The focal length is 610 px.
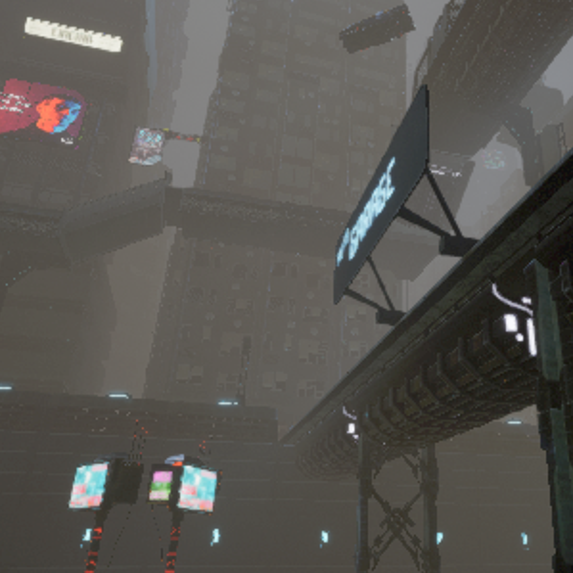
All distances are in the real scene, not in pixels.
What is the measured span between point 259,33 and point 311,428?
41.6 m

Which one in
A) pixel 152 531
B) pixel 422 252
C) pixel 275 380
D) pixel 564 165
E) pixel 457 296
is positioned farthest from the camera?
pixel 275 380

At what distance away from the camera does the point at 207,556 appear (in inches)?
1317

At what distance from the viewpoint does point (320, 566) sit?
33.7 m

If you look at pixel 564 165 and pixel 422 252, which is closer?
pixel 564 165

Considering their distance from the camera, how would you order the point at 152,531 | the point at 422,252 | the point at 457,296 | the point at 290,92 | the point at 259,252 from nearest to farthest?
the point at 457,296, the point at 152,531, the point at 422,252, the point at 259,252, the point at 290,92

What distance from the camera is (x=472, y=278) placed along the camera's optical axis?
13001mm

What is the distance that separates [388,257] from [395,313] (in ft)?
97.6

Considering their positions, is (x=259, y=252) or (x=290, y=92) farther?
(x=290, y=92)

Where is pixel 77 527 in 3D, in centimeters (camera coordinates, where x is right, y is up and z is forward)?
(-968, -1155, 3326)

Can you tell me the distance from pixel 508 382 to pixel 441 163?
2736cm

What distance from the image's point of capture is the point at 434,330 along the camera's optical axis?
603 inches

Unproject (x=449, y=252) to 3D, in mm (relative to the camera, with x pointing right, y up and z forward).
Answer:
(3360, 721, 12110)

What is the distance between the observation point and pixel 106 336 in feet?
197

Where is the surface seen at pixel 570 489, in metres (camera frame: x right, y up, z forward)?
(4.89, -3.48, 10.08)

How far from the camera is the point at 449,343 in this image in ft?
48.9

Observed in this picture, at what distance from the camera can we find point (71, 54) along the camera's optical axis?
56.6m

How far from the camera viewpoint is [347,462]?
2706cm

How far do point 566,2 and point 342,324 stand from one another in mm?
29855

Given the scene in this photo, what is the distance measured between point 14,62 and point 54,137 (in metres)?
8.72

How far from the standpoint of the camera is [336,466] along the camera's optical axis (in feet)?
99.2

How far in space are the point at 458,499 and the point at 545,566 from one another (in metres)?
6.39

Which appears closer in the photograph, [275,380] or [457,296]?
[457,296]
